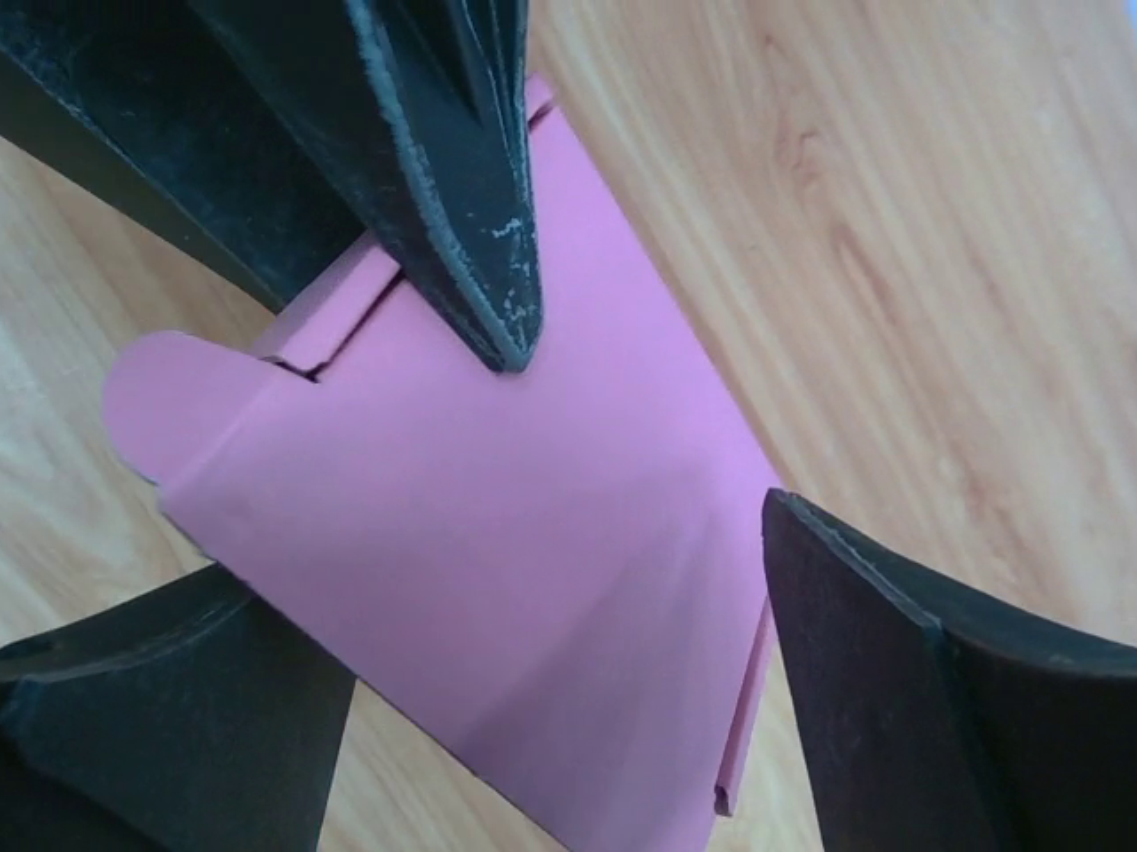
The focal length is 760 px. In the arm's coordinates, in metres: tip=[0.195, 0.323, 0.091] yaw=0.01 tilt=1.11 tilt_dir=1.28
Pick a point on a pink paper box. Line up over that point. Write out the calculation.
Pink paper box: pixel (489, 524)
Spot straight below the gripper: (542, 513)
Offset right in the image ≈ -0.023 m
Offset up in the image ≈ -0.003 m
Image right, in the arm's axes = (cos(yaw), sin(yaw)) = (cos(0.01), sin(0.01)) = (1.000, 0.010)
Image up, in the arm's axes = (-sin(yaw), cos(yaw)) = (-0.010, 1.000)
Move = offset right × image right + offset up × image up = -0.023 × (1.000, 0.010) + (-0.003) × (-0.010, 1.000) = (-0.023, -0.003) m
Target = tip + move = (0.195, 0.323) + (-0.023, -0.003) = (0.172, 0.320) m
Length of the move = √((-0.023)² + (-0.003)²) = 0.023 m
Lined up before the move (within 0.02 m)? 0.023 ≥ 0.02, so no
